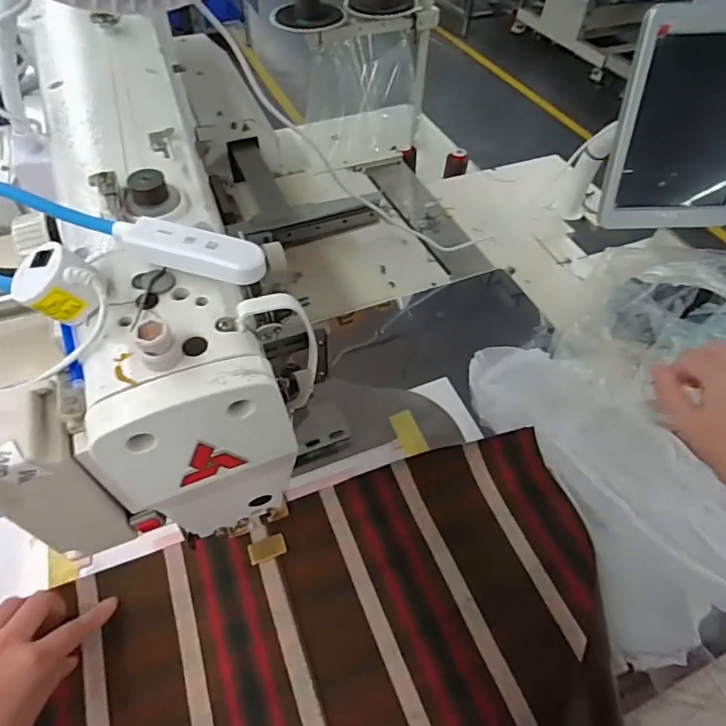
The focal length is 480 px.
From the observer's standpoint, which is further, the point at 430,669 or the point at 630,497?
the point at 630,497

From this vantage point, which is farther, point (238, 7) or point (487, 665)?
point (238, 7)

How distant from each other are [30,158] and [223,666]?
1.417ft

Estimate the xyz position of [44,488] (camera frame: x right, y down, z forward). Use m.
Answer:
(-0.156, 0.061, 0.234)

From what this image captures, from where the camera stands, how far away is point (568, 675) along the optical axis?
36.1 centimetres

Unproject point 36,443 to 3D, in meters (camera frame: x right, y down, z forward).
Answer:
(-0.154, 0.037, 0.223)

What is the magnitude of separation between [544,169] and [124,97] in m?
0.647

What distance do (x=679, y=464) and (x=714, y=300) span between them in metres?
0.211

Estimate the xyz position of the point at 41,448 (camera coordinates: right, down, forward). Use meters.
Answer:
(-0.151, 0.039, 0.223)

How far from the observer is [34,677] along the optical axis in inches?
12.46

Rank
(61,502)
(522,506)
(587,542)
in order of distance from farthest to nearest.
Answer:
(522,506) > (587,542) > (61,502)

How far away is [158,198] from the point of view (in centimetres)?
30.8

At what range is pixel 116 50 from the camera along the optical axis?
45.0 cm

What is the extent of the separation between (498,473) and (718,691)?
0.241 m

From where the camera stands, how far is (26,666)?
31.5cm

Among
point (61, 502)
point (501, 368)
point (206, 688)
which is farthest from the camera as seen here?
point (501, 368)

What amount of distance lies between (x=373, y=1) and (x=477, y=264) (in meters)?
0.519

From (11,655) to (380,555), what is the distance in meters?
0.276

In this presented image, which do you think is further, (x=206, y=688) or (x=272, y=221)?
(x=272, y=221)

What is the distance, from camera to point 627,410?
495 mm

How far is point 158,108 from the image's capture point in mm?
405

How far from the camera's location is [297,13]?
771mm

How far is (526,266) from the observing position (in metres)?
0.698
